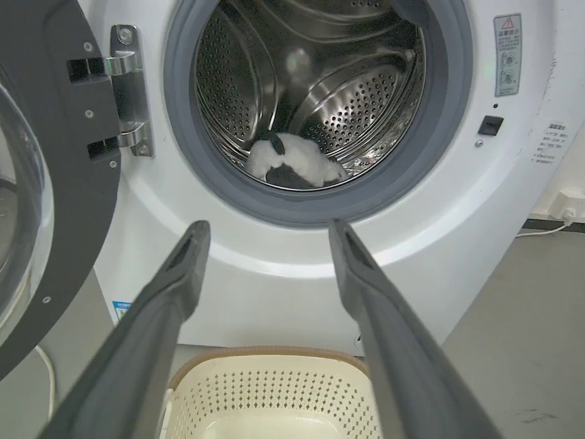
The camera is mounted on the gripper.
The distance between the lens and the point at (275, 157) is 50.7cm.
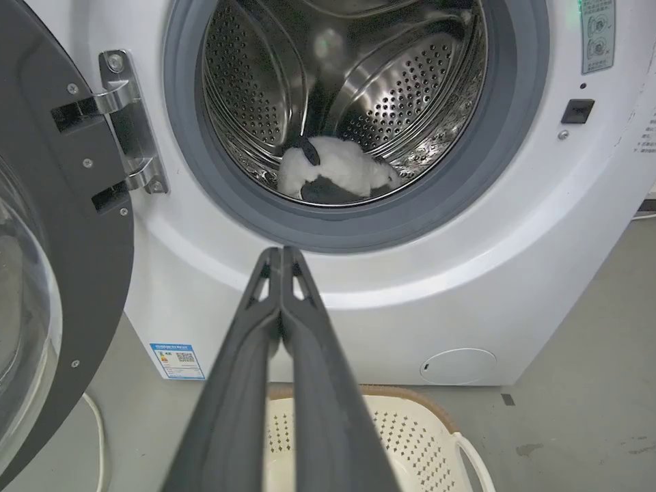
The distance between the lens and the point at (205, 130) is 32.2cm.
